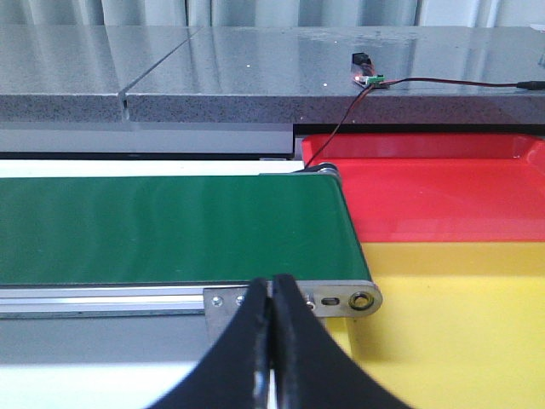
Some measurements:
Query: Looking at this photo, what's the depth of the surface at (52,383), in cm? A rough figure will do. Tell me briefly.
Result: The camera sees the surface at (52,383) at a depth of 29 cm.
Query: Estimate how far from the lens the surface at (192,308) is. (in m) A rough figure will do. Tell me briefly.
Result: The surface at (192,308) lies at roughly 0.28 m from the camera.
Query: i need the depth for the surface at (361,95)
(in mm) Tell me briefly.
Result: The surface at (361,95) appears at a camera distance of 534 mm.
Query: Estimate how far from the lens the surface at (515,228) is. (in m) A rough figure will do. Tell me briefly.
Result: Relative to the camera, the surface at (515,228) sits at a depth of 0.44 m.
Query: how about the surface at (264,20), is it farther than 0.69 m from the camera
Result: yes
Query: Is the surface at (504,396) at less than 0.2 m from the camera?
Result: no
